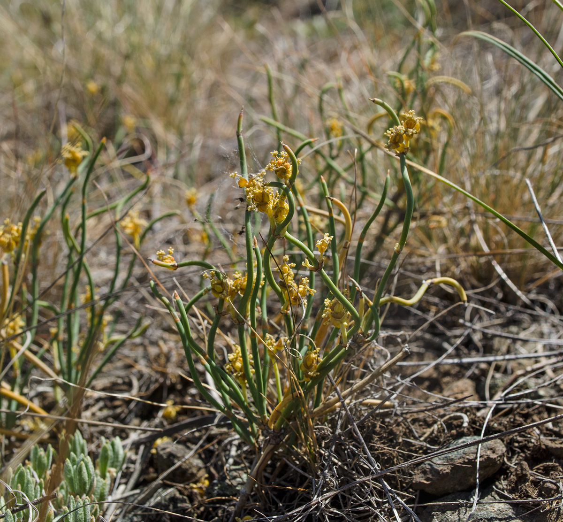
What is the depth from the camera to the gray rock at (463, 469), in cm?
33.3
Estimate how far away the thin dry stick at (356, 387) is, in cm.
32.8
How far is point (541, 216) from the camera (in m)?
0.340
